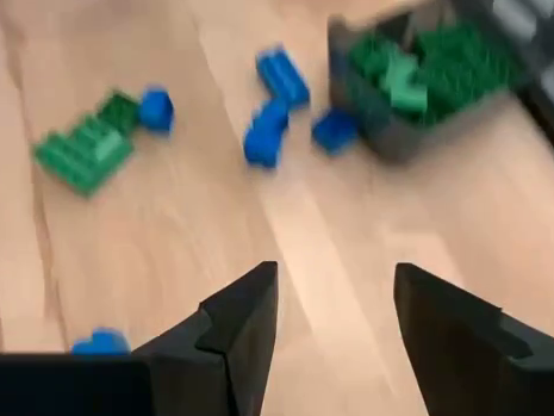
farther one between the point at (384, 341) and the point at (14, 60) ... The point at (14, 60)
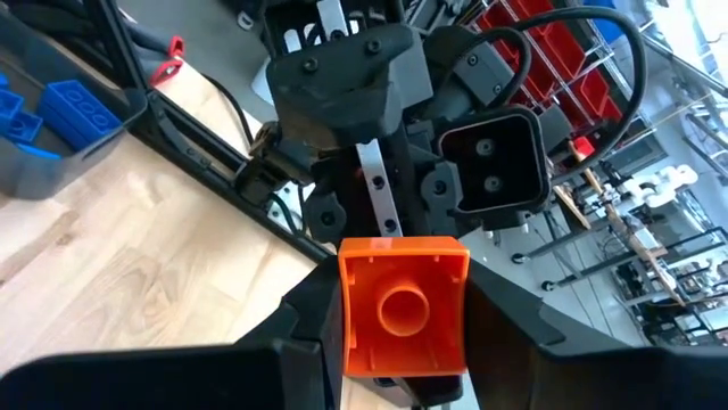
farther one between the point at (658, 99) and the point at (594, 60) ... The point at (658, 99)
